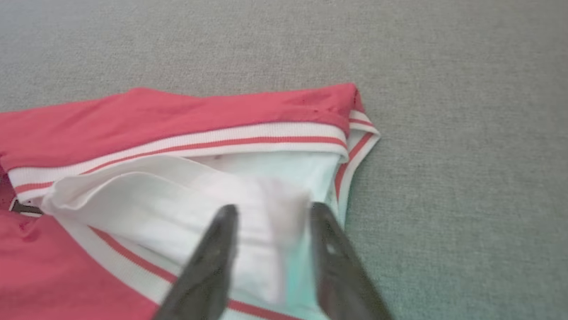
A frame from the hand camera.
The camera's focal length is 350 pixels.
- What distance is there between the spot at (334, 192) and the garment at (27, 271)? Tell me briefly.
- ~14.9 centimetres
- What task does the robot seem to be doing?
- Handling or folding clothing
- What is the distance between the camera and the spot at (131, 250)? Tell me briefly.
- 15.9 centimetres.
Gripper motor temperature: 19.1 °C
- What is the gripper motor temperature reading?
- The gripper motor temperature is 19.1 °C.
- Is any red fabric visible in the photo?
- Yes, red fabric is visible.
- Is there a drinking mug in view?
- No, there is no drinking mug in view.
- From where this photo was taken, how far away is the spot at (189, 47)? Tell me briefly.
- I'd estimate 26.5 centimetres.
